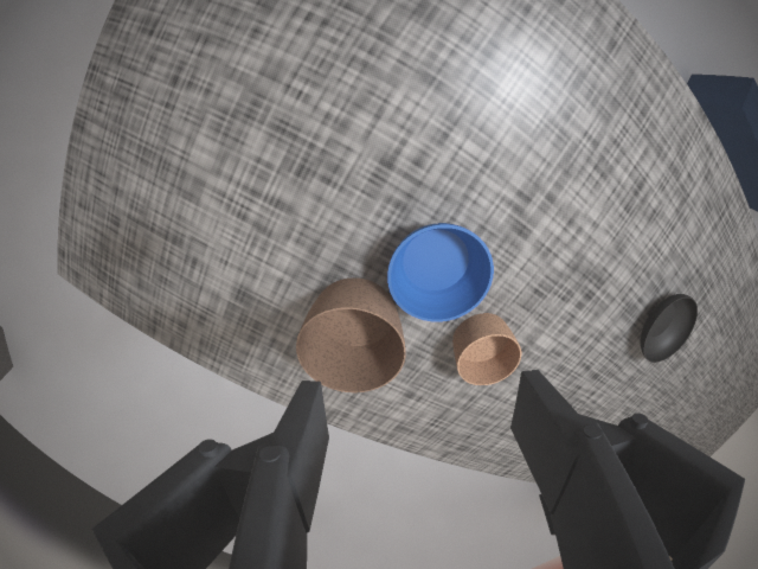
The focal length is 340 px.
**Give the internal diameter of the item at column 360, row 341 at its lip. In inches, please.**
3.5

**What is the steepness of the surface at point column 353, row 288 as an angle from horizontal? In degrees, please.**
83

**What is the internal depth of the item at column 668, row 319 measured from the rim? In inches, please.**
1.1

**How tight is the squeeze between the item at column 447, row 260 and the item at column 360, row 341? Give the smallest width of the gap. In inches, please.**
0.3

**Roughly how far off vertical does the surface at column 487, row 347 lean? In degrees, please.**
90

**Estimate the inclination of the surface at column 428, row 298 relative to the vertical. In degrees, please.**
27

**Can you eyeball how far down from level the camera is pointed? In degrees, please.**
62

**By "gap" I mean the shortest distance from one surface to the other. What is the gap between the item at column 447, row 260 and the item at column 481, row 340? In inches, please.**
1.2

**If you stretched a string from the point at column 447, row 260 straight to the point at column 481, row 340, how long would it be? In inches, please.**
4.1

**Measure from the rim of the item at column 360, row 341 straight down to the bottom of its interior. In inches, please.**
2.4

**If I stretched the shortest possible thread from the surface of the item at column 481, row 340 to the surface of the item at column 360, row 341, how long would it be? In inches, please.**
2.3

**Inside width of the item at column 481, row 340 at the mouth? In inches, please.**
2.5

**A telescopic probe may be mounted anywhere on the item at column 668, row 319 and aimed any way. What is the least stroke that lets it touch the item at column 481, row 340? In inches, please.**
7.2

